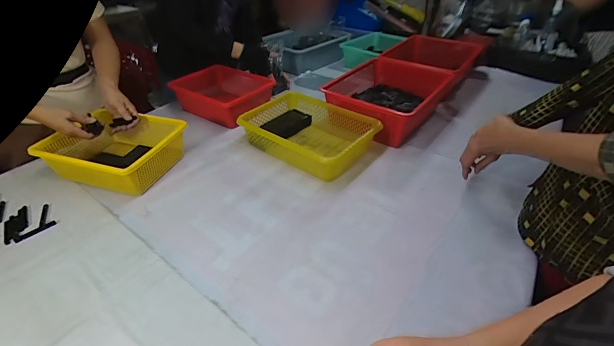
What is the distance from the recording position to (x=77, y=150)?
89.7cm

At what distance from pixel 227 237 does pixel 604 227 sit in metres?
0.654

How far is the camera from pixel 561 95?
25.74 inches

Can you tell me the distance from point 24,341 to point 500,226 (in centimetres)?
89.4

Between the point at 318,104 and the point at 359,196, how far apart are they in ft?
1.275

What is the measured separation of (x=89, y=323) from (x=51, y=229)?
0.301 meters

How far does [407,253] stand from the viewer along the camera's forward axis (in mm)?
624

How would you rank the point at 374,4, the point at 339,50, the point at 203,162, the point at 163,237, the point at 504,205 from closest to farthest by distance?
1. the point at 163,237
2. the point at 504,205
3. the point at 203,162
4. the point at 339,50
5. the point at 374,4

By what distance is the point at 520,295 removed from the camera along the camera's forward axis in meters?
0.550

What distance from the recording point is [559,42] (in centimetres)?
181.1

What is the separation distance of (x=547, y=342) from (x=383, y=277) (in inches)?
14.84

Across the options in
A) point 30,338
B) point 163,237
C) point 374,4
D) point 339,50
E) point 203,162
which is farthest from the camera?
point 374,4

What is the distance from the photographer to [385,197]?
76.5cm

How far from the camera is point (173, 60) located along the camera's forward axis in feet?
3.865

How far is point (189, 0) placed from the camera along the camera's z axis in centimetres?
102.1

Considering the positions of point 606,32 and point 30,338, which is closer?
point 30,338

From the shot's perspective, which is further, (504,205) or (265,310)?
(504,205)

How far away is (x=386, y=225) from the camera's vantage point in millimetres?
689

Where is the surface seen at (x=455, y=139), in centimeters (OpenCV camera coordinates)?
(46.4, -10.5, 98.8)

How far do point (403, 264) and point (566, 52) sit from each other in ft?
6.237

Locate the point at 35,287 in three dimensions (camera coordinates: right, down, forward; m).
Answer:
(-0.490, 0.206, 0.574)

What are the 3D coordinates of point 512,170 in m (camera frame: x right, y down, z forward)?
(0.540, -0.006, 0.833)

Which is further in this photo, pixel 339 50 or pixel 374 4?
pixel 374 4
